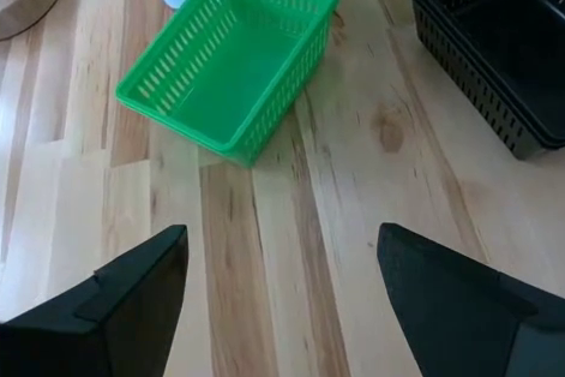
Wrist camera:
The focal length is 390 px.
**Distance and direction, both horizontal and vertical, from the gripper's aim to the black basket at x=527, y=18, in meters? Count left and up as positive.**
[-0.206, +0.069]

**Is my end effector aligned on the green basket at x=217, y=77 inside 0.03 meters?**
no

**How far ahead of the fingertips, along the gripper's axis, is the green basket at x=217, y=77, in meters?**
0.267

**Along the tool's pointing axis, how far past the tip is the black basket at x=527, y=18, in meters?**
0.233

